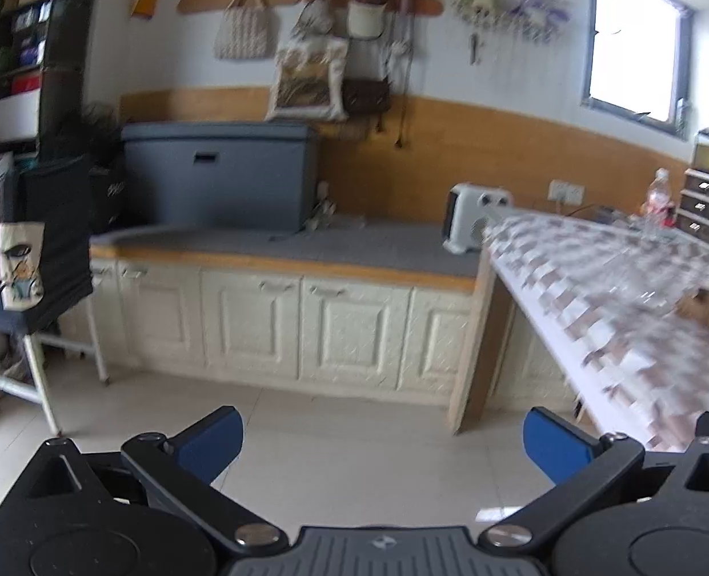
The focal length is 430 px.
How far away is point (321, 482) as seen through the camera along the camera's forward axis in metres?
1.121

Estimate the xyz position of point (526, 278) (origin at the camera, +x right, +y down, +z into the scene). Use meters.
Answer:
(0.299, -0.019, 0.704)

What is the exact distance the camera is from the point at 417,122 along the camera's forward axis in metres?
1.691

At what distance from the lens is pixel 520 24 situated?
1.476 meters

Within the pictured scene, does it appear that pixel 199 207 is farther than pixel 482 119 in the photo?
No

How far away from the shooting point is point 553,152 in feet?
5.517

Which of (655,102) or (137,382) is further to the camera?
(655,102)

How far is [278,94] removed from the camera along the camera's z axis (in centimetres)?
159.2

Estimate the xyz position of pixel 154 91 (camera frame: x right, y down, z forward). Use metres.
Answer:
(-0.947, -0.929, 1.695)

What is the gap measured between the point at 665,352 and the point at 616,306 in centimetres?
13.4

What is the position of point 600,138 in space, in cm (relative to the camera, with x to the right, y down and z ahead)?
(111.2, -70.6, 163.8)

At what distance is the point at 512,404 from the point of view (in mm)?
1460

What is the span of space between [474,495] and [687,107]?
2.115 m

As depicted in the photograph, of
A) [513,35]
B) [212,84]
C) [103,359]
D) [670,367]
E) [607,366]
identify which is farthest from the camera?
[212,84]

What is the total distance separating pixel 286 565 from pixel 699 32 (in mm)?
2629

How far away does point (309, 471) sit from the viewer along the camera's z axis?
1159 mm

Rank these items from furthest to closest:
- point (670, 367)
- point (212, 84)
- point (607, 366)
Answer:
1. point (212, 84)
2. point (607, 366)
3. point (670, 367)

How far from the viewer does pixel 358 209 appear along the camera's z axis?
1.832 m

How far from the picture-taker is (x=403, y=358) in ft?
4.691

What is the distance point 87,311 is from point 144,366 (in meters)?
0.342

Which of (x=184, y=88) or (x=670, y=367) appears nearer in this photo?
(x=670, y=367)

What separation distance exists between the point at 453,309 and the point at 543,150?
91.6 cm

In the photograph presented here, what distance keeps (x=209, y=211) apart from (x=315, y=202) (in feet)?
1.467
